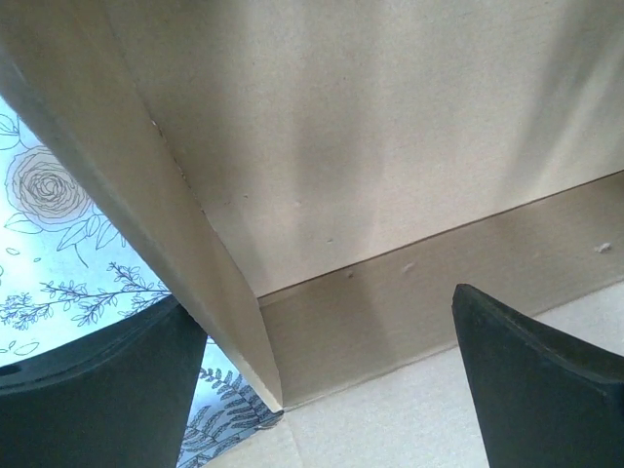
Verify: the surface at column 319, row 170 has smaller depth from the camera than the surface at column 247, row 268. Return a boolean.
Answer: true
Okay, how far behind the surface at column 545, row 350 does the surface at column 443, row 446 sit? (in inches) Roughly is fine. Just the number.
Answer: 4
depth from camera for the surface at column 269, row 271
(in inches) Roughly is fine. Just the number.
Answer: 8
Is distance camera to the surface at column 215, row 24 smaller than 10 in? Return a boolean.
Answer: true
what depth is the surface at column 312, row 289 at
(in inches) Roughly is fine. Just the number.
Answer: 9
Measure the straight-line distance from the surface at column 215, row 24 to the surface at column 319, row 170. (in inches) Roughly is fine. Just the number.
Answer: 3
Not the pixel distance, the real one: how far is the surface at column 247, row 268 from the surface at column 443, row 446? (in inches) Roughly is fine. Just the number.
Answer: 5
